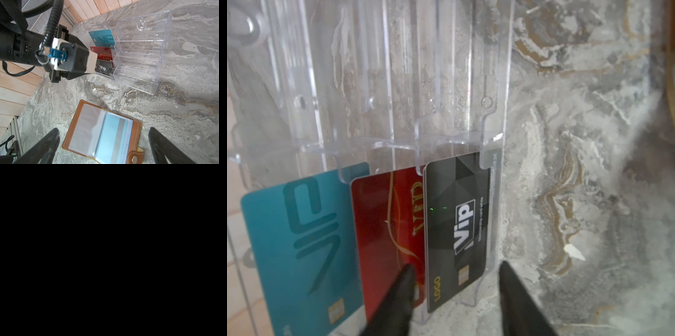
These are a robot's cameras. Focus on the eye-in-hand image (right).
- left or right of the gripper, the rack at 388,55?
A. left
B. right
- A
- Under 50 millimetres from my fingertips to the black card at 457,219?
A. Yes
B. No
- A
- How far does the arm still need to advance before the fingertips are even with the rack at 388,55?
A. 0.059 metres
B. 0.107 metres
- B
